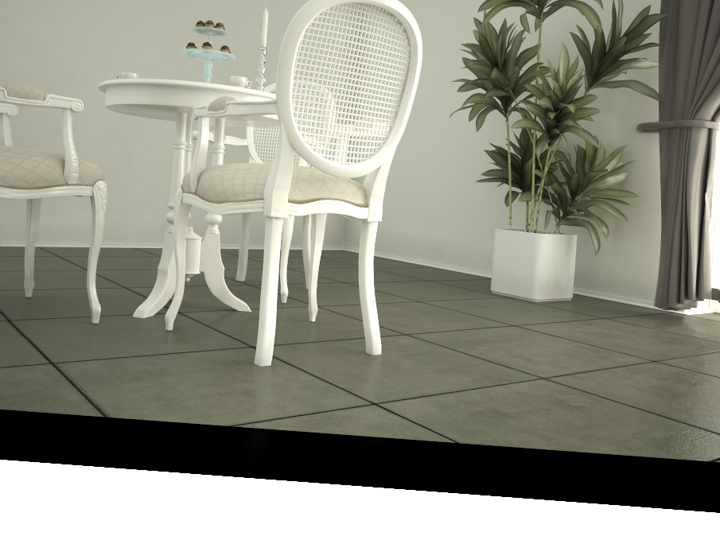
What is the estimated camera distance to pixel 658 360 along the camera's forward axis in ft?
8.01

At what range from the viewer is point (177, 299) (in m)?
2.31

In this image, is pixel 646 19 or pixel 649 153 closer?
pixel 646 19

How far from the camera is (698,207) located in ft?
10.7

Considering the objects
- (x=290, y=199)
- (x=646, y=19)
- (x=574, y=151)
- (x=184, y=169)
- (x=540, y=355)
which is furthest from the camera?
(x=574, y=151)

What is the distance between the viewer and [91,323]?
2.36 metres

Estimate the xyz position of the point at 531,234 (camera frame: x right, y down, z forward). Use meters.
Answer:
(0.89, -0.19, 3.66)

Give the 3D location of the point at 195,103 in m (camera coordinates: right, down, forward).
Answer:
(-0.56, -0.56, 2.32)

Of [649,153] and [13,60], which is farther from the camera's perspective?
[13,60]

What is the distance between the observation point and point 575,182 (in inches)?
144

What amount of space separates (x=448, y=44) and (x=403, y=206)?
125cm

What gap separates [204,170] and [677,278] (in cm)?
228

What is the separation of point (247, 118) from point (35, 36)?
101 inches

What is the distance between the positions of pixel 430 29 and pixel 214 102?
347 centimetres

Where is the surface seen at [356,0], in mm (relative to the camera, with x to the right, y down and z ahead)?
(-10, -730, 1845)

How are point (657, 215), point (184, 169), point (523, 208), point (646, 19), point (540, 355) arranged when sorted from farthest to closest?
point (523, 208) → point (657, 215) → point (646, 19) → point (184, 169) → point (540, 355)

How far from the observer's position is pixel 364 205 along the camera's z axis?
2143 mm

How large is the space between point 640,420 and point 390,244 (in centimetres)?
385

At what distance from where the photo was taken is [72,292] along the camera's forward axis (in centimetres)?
293

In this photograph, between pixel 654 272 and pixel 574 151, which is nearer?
pixel 654 272

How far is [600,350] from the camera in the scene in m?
2.54

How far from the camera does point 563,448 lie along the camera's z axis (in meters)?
1.50

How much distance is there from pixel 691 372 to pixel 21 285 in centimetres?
260
